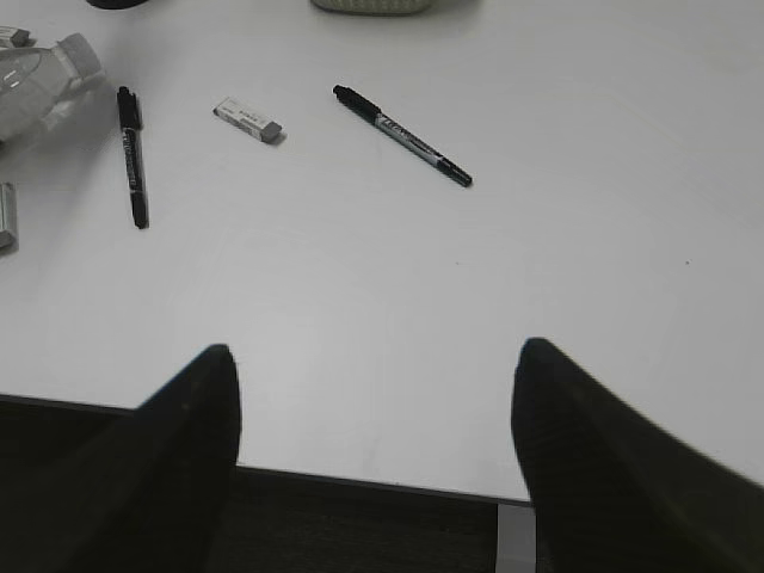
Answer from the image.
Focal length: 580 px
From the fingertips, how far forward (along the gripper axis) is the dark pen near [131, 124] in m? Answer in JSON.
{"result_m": 0.364}
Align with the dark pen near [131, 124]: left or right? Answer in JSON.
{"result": "left"}
